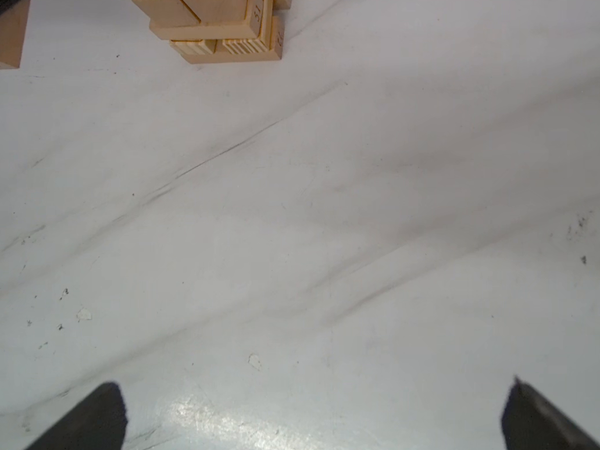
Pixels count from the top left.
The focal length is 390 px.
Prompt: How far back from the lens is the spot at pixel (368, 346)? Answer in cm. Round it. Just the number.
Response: 24

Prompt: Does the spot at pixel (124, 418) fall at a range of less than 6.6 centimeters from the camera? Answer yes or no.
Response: no

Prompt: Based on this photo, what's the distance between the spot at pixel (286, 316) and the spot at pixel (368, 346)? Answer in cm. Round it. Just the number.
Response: 5

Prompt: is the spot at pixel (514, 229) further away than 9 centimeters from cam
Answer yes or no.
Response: yes

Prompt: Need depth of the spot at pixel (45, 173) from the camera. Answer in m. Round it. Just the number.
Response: 0.33

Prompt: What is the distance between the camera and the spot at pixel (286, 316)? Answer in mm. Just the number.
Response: 257

